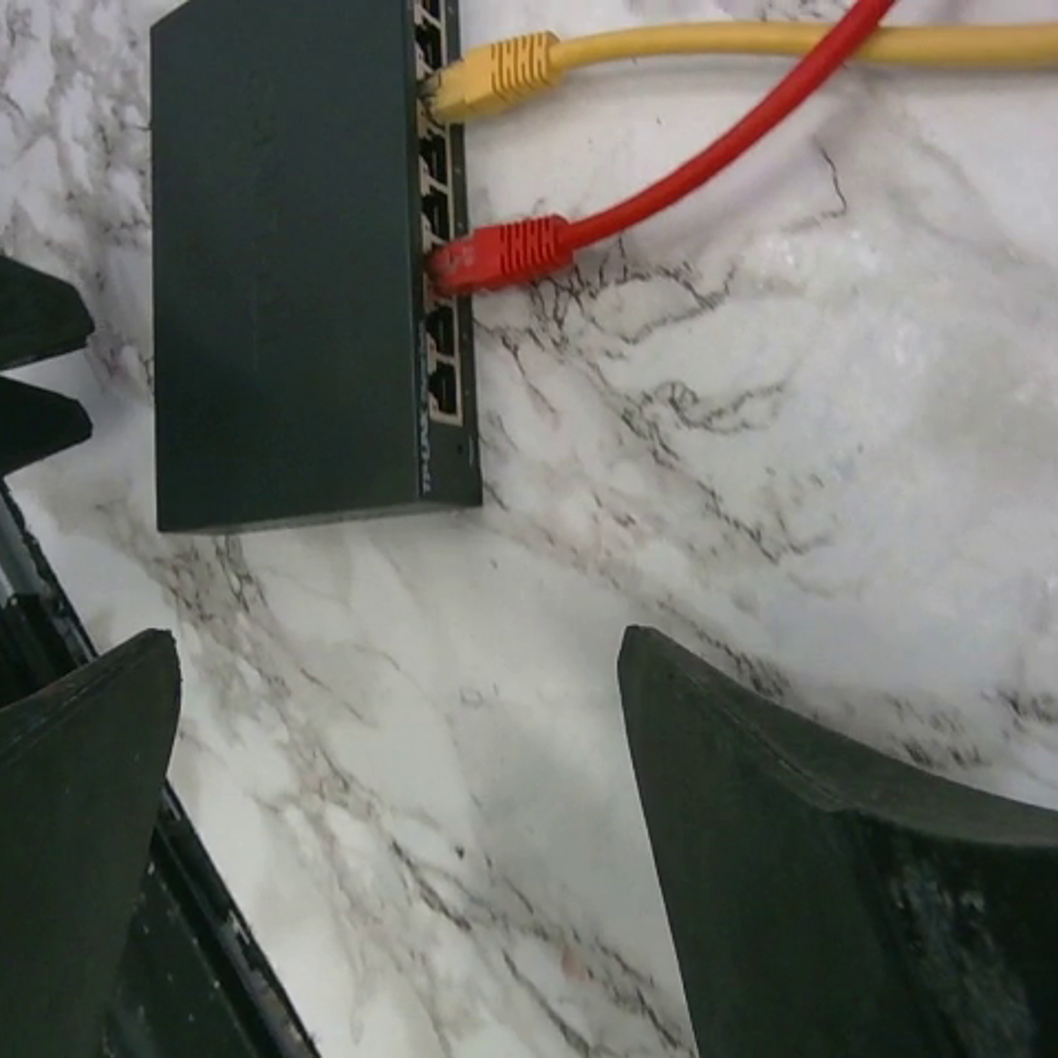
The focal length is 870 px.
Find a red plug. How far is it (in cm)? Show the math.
Pixel: (503, 254)
Opposite edges: (494, 225), (506, 285)
Apparent size = sqrt((506 - 494)^2 + (285 - 225)^2) = 61 px
Real size ≈ 1.4 cm
Distance = focal length * real size / apparent size = 870 * 1.4 / 61 = 20.0 cm
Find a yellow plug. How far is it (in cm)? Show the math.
Pixel: (499, 76)
Opposite edges: (484, 47), (504, 108)
Apparent size = sqrt((504 - 484)^2 + (108 - 47)^2) = 64 px
Real size ≈ 1.4 cm
Distance = focal length * real size / apparent size = 870 * 1.4 / 64 = 19.0 cm
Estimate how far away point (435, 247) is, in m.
0.208
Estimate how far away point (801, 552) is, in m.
0.171
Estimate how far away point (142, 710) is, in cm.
12.8
